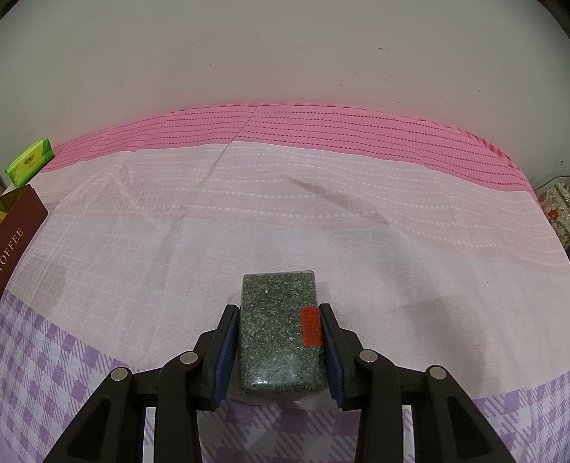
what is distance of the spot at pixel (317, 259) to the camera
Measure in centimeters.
Around 15.0 cm.
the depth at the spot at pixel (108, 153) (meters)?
Maybe 0.289 m.
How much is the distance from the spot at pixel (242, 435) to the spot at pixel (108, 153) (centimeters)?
approx 39.9 cm
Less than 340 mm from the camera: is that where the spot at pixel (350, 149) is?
Yep
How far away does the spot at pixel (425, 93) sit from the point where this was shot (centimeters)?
About 29.8 cm from the camera.
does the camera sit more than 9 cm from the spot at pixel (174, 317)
Yep
